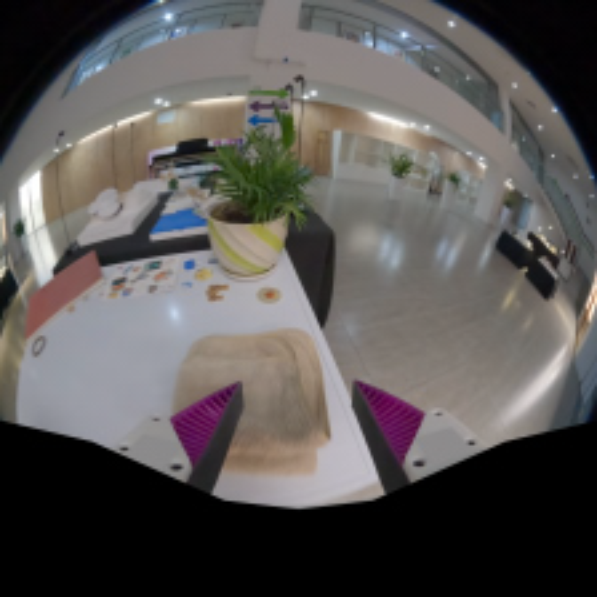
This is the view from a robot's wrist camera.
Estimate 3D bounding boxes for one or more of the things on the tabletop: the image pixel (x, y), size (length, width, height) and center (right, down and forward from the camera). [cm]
- beige towel: [283, 422]; [21.6, 21.0, 2.7]; [-7.0, 13.7, 29.8] cm

